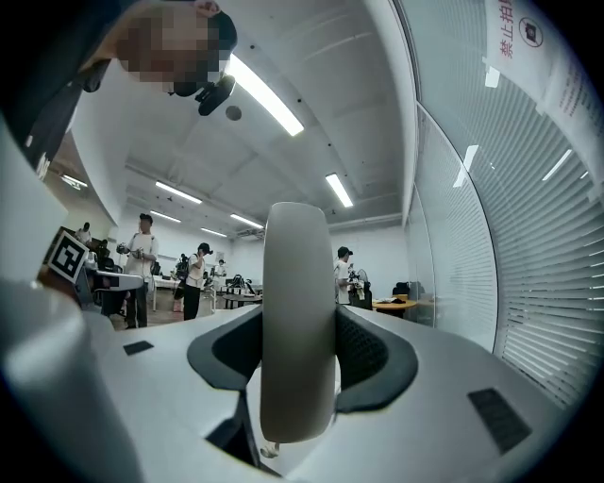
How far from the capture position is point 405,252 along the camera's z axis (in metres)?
3.356

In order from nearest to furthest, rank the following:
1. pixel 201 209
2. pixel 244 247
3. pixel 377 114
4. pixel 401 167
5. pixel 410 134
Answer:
pixel 410 134 → pixel 377 114 → pixel 401 167 → pixel 201 209 → pixel 244 247

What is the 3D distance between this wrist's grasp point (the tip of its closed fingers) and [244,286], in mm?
4457

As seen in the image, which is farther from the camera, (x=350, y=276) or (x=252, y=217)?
(x=252, y=217)

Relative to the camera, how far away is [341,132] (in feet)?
7.179

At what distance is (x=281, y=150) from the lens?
8.927 feet

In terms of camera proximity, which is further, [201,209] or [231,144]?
[201,209]

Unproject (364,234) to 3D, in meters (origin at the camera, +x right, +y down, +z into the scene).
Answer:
(1.844, -0.090, 4.077)

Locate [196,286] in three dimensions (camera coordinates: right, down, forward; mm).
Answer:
(-1835, 846, 2066)

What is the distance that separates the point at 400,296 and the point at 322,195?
341.0 cm

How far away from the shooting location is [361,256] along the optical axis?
398.5cm

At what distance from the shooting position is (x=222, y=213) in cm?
531.6

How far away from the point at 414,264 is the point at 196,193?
20.207 feet

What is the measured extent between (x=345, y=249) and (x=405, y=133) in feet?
5.876

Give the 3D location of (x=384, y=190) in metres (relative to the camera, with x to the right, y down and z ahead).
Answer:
(2.280, -1.327, 3.581)

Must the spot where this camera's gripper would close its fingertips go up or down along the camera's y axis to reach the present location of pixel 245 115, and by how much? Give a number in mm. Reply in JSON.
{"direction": "up", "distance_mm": 2149}

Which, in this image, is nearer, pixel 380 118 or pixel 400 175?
pixel 380 118

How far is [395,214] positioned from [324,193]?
6.949ft

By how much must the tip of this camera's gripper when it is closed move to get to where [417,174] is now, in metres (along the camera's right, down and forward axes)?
(1.357, -0.790, 1.234)

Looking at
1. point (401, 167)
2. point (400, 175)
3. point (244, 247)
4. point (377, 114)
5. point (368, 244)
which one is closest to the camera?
point (377, 114)

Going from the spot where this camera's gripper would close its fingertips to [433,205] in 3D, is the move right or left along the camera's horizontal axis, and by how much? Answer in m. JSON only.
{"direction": "right", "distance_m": 1.231}

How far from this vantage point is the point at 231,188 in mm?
3982

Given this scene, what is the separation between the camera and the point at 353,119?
6.221ft

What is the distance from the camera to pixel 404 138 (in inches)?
52.51

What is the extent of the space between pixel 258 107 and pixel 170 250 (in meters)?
6.018

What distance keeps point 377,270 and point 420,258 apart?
198.1 cm

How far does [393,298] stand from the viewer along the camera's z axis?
2422mm
